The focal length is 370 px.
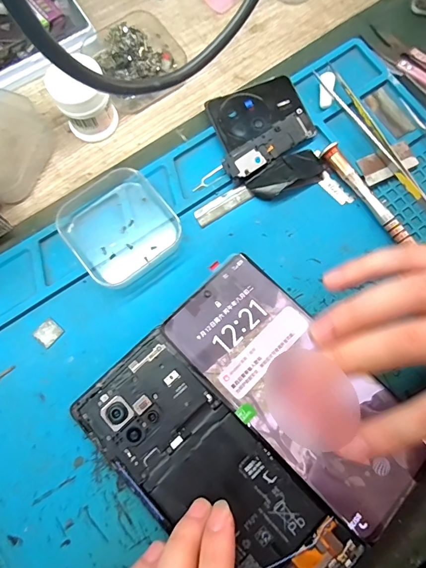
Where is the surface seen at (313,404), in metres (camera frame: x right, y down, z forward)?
(0.054, 0.065, 0.204)

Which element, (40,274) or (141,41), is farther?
(141,41)

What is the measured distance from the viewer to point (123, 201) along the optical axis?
245 mm

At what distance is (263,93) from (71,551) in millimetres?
306

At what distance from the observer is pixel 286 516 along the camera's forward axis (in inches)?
7.94

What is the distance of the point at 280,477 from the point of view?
0.676 ft

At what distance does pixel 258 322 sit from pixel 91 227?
12.2cm

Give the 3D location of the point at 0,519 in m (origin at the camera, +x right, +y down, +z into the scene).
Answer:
(-0.118, 0.130, 0.208)

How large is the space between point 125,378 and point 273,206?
0.144 metres

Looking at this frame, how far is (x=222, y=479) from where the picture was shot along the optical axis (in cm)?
20.5

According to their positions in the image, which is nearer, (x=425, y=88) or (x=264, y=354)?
(x=264, y=354)

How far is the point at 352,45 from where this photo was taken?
271 mm

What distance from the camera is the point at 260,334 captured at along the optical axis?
8.89 inches

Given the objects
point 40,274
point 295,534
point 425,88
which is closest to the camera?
point 295,534

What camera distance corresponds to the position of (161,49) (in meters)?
0.280

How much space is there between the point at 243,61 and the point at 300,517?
11.92 inches

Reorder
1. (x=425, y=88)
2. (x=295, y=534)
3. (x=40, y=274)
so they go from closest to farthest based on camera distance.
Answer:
(x=295, y=534)
(x=40, y=274)
(x=425, y=88)

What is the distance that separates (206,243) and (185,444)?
0.397 feet

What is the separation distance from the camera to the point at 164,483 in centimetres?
20.6

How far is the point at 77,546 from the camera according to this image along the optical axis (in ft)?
0.675

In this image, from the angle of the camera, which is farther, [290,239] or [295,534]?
[290,239]

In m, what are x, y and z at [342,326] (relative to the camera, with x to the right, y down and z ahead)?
(0.062, 0.020, 0.180)

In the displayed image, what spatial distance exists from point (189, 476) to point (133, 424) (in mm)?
42
